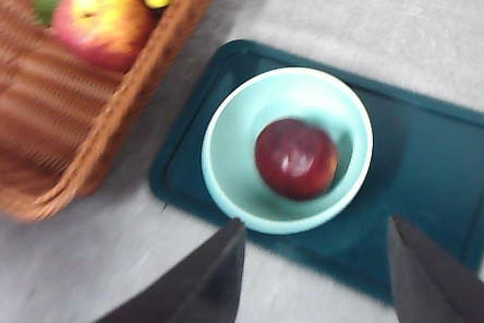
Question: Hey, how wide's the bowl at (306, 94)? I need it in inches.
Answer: 4.7

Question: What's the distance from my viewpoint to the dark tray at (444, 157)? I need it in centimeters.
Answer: 38.0

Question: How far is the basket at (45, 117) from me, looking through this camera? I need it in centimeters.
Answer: 44.5

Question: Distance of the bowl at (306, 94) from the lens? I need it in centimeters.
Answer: 37.8

